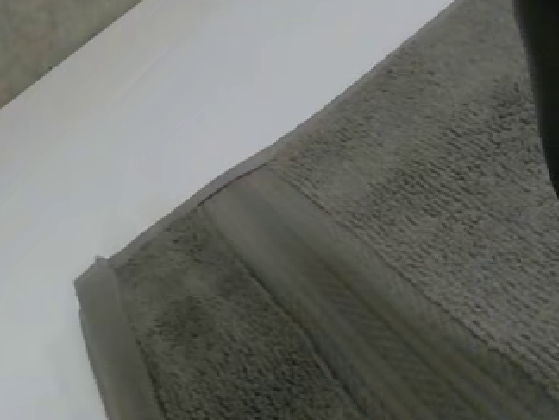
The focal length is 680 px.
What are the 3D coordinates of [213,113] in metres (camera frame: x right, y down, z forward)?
(-0.044, -0.063, 0.439)

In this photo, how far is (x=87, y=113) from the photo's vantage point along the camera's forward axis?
53.9 cm

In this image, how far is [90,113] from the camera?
0.535m

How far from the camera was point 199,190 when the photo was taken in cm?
38.1

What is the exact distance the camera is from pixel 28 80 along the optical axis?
2.116ft

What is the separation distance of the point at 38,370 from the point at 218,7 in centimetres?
34.6

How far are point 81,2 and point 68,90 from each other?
11.2cm

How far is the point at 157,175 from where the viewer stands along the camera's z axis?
41.5 centimetres

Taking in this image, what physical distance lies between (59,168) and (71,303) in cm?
15.6

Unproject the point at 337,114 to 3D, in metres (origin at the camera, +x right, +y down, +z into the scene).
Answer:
(0.031, -0.052, 0.369)

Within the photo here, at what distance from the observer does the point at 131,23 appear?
2.094 ft

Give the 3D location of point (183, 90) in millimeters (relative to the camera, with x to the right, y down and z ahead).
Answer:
(-70, -86, 483)

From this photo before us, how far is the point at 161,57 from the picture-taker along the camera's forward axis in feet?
1.782

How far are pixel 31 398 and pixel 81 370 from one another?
3.0cm

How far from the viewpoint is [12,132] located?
22.98 inches

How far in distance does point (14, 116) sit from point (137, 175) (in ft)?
0.817

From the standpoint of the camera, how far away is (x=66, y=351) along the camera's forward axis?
33.9 cm
